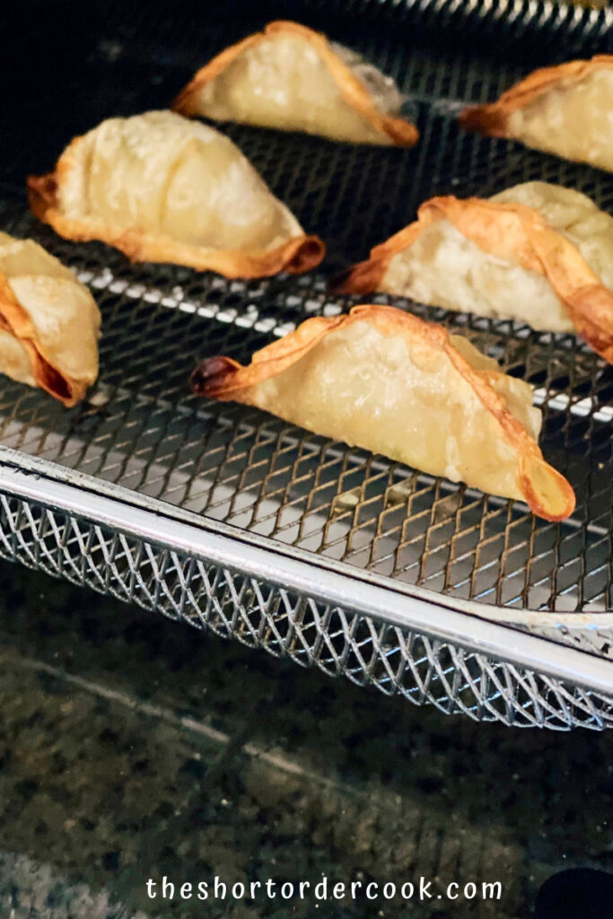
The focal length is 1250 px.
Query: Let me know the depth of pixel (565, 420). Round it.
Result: 28 cm or so.
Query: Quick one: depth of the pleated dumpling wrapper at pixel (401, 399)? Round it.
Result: That's 27 cm.
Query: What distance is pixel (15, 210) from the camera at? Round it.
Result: 33 cm, roughly.
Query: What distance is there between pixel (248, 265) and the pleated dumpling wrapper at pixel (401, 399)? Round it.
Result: Around 6 cm, point to point.
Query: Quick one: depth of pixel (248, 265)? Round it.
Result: Estimated at 31 cm.
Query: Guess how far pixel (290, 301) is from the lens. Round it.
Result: The depth is 31 cm.
